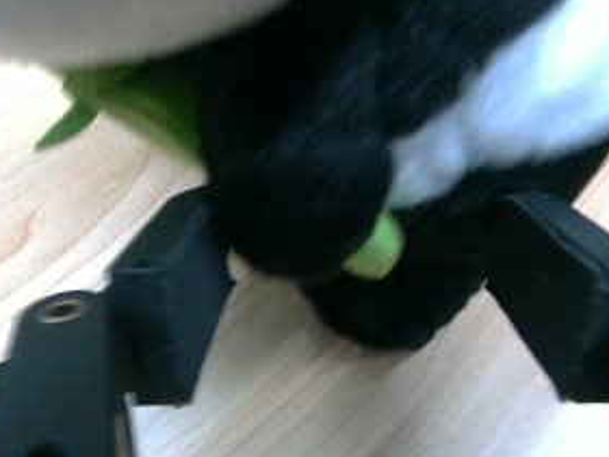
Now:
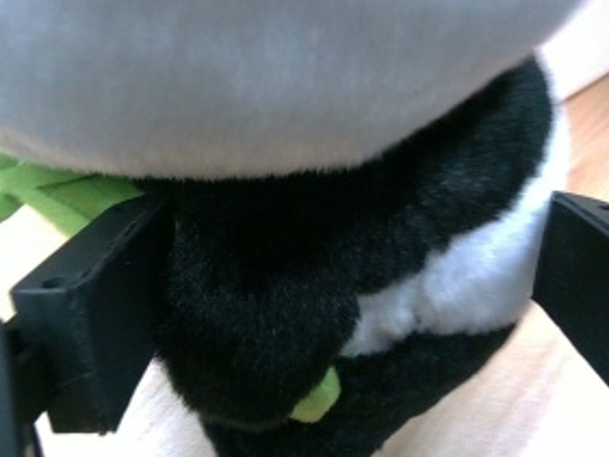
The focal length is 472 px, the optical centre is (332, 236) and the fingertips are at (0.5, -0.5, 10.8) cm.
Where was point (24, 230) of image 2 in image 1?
[106, 136]
